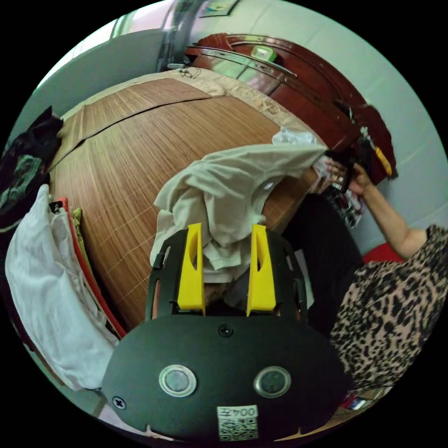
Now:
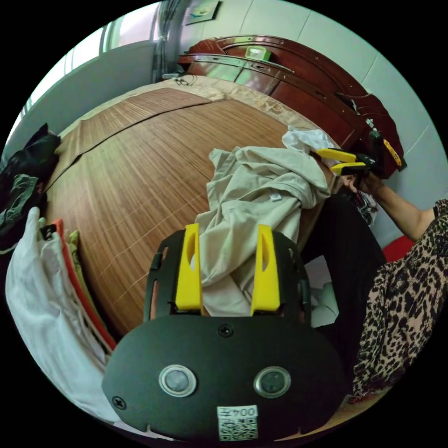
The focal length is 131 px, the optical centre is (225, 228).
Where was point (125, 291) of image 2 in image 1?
[121, 259]
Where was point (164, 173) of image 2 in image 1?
[160, 162]
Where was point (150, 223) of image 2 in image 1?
[146, 204]
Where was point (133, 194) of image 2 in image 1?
[133, 179]
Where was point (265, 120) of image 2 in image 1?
[260, 119]
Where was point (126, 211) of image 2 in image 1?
[126, 193]
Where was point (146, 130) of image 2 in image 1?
[147, 121]
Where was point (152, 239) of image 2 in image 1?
[147, 217]
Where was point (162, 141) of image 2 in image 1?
[161, 133]
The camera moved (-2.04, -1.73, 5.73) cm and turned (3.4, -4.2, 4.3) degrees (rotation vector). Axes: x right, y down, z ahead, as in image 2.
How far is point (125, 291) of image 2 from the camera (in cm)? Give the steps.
In image 1: (121, 259)
Lens distortion: too large to triangulate
Estimated depth ≈ 18.7 cm
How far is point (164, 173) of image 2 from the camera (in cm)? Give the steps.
In image 1: (160, 162)
Lens distortion: too large to triangulate
Estimated depth ≈ 30.3 cm
